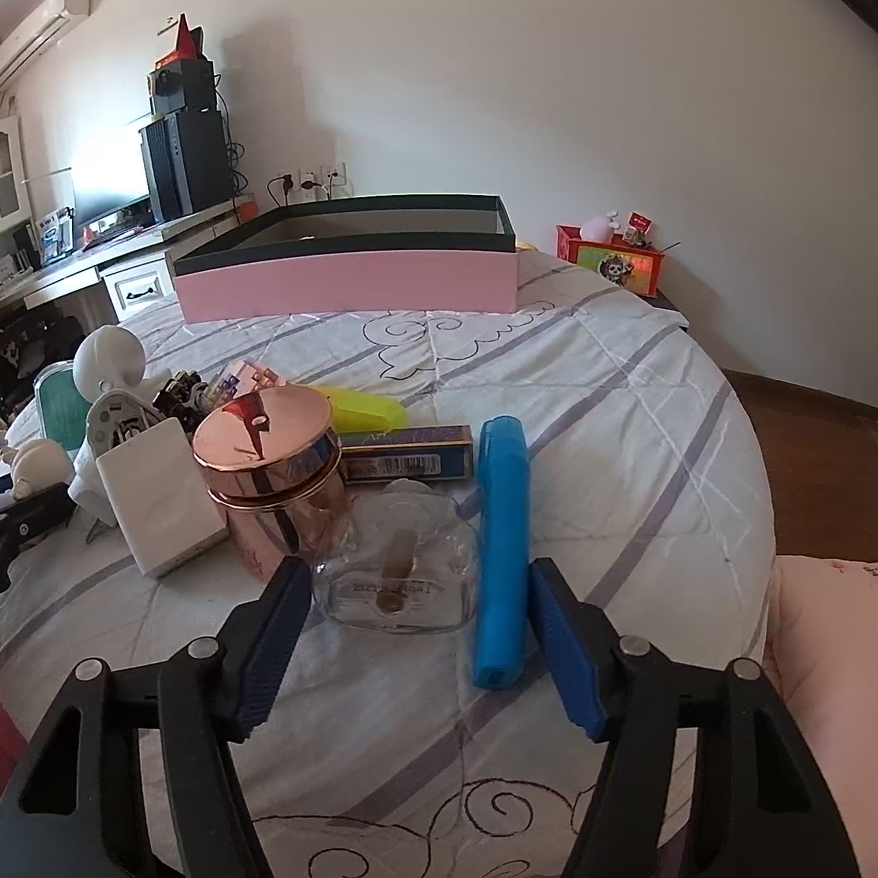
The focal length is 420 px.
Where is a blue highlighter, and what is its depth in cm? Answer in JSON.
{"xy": [503, 452], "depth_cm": 14.7}
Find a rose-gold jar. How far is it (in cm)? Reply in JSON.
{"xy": [266, 452], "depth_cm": 10.9}
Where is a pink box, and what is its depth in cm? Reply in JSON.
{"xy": [416, 250], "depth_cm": 26.8}
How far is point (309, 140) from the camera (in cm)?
111.7
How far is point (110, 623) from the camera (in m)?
0.117
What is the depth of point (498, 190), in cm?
118.9
